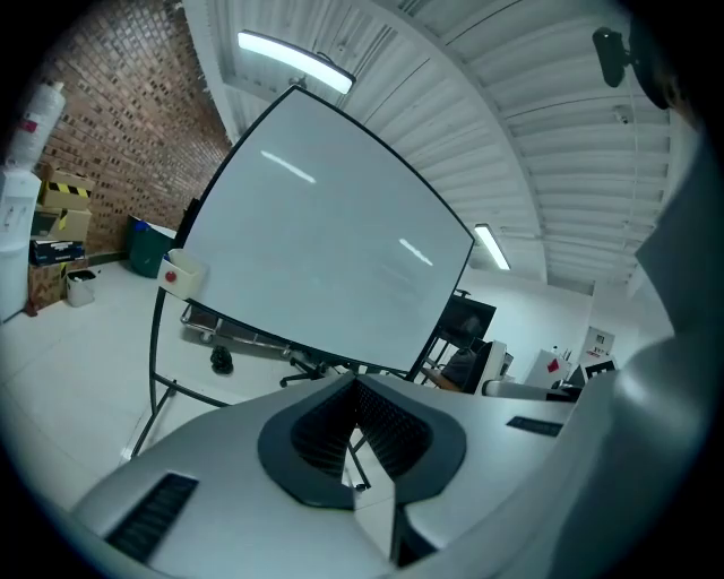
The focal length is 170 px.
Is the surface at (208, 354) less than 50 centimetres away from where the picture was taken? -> no
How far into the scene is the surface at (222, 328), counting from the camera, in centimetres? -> I'd estimate 154.5 centimetres.
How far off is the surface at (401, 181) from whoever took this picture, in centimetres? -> That's 66.5 centimetres.
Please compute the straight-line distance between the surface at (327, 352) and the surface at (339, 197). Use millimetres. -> That's roughly 615 millimetres.
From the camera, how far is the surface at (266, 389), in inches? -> The camera is 48.1 inches from the surface at (266, 389).
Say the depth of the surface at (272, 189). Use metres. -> About 0.482 metres from the camera.
